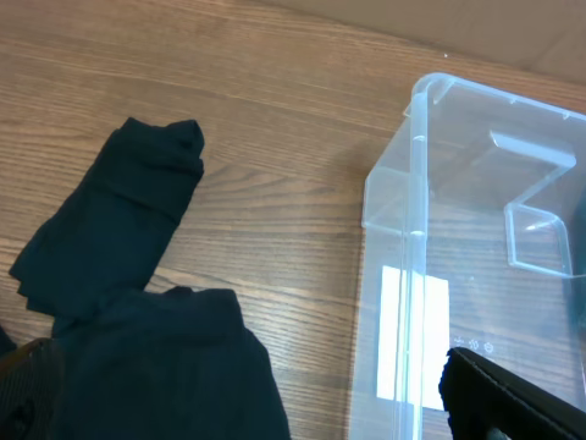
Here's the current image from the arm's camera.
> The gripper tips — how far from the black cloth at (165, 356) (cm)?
I estimate 22.8 centimeters.
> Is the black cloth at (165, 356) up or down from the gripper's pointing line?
You'd move down.
